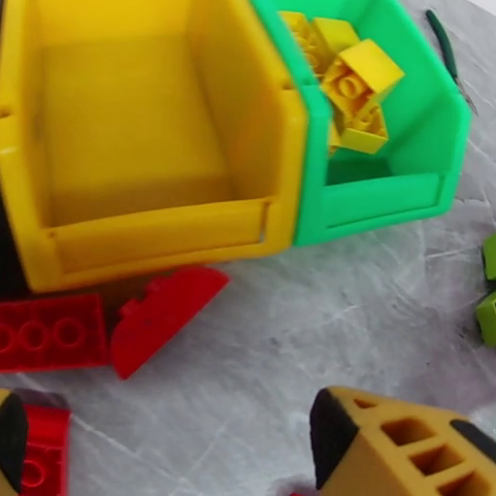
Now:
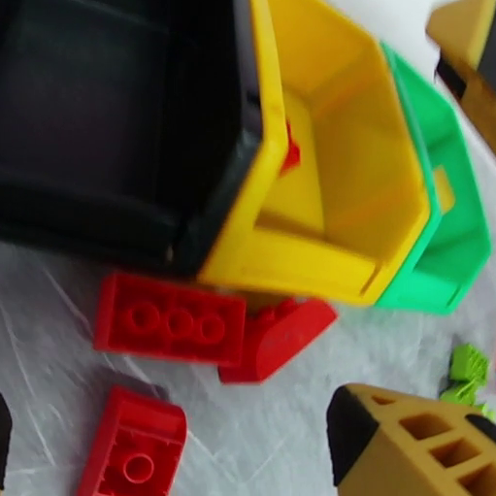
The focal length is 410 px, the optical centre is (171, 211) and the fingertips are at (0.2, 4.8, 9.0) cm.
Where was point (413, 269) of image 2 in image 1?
[324, 188]
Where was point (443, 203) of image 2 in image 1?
[376, 85]
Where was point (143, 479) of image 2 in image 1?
[36, 484]
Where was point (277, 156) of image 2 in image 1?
[14, 162]
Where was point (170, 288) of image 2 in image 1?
[17, 306]
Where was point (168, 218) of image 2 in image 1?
out of view
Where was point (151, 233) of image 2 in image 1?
out of view
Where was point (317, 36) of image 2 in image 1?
out of view
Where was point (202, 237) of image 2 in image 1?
[0, 256]
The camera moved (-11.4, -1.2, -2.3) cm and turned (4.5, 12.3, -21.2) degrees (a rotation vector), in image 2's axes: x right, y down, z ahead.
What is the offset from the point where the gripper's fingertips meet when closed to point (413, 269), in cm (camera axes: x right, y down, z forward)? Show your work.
Match in image 1: (324, 188)
Lens distortion: too large to triangulate
Depth ≈ 20.5 cm
Right of the camera ≈ 14.1 cm
Down from the camera ≈ 3.4 cm
Offset = (right, down, depth) - fingertips = (14.1, 3.4, 20.5) - (0.2, 4.8, 9.0) = (13.9, -1.4, 11.5) cm
Between the fingers? no
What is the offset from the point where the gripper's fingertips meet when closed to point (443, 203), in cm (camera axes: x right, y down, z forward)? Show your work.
Match in image 1: (376, 85)
Lens distortion: too large to triangulate
Depth ≈ 24.9 cm
Right of the camera ≈ 20.0 cm
Down from the camera ≈ -0.6 cm
Offset = (right, down, depth) - fingertips = (20.0, -0.6, 24.9) - (0.2, 4.8, 9.0) = (19.8, -5.4, 15.9) cm
Between the fingers? no
